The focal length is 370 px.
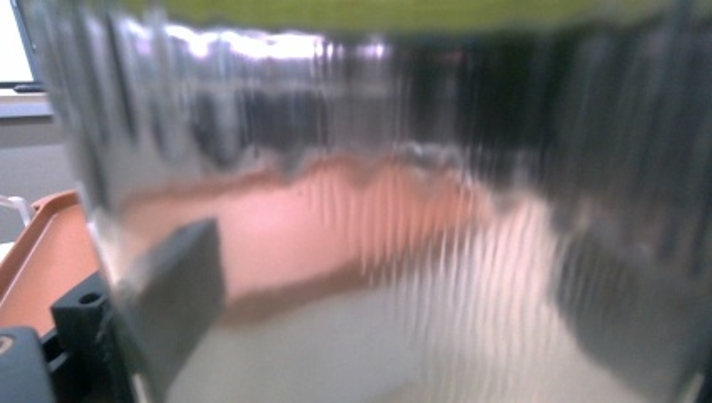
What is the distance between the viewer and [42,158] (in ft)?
3.86

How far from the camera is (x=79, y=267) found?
0.16 m

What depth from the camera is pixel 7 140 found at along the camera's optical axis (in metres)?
1.12

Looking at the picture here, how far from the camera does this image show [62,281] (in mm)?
153

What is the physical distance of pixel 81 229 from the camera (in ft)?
0.67

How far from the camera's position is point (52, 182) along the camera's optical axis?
120.6 cm

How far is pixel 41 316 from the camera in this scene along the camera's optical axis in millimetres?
129

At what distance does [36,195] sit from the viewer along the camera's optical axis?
1194 mm

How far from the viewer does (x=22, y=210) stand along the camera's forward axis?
199mm

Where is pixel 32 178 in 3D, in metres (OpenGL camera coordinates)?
(-1.056, 0.075, -1.178)
